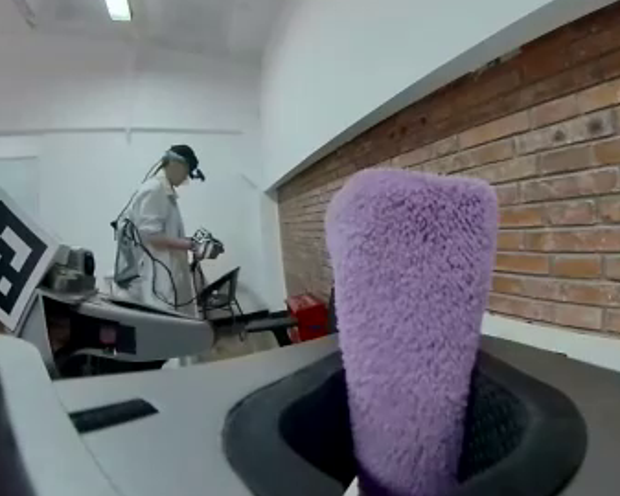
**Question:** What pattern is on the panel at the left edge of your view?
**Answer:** A black and white square marker pattern

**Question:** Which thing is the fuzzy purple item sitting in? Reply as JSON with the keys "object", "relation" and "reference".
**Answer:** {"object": "fuzzy purple item", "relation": "in", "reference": "black holder"}

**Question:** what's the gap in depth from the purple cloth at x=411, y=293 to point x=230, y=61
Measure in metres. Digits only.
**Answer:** 2.958

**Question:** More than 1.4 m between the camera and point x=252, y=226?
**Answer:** Yep.

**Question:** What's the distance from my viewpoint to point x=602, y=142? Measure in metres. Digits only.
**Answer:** 0.307

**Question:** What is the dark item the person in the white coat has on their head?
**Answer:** A cap

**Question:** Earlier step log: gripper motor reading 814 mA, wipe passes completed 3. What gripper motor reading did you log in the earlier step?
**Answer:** 814 mA

